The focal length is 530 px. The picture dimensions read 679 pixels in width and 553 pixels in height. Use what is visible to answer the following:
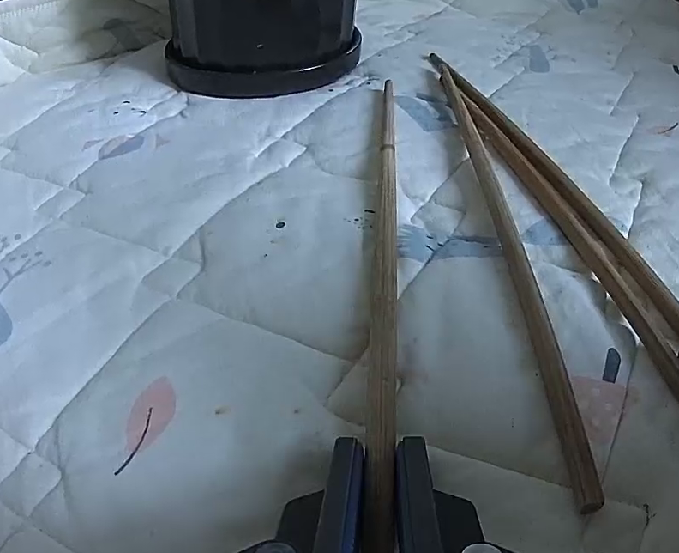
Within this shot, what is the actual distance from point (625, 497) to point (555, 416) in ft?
0.10

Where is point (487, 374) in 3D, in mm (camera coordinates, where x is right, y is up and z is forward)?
(42, -28, 143)

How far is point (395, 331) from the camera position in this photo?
0.15 metres

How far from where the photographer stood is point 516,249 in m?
0.17

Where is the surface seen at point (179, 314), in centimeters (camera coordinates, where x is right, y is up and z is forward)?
(-5.0, -1.1, 15.8)

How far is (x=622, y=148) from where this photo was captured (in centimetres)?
23.7

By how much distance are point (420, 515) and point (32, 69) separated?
358 millimetres

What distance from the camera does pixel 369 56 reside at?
0.30 meters

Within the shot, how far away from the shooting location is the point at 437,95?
261mm

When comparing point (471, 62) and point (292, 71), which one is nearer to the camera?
point (292, 71)

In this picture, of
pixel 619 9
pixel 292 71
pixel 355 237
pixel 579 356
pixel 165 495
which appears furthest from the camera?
pixel 619 9

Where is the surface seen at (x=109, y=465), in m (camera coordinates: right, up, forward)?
(-0.061, -0.048, 0.122)

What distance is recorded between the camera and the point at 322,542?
8.2 cm

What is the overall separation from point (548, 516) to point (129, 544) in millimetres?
104

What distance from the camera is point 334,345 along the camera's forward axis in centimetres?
15.1

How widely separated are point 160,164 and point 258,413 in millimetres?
129

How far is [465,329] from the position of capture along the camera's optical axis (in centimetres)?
15.5

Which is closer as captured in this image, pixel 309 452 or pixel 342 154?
pixel 309 452

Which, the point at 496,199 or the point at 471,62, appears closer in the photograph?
the point at 496,199

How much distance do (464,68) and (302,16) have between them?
0.10m

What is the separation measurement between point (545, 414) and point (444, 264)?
62 mm

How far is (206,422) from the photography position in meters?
0.13

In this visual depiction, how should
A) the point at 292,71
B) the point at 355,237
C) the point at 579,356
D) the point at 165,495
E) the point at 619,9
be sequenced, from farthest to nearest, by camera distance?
the point at 619,9
the point at 292,71
the point at 355,237
the point at 579,356
the point at 165,495
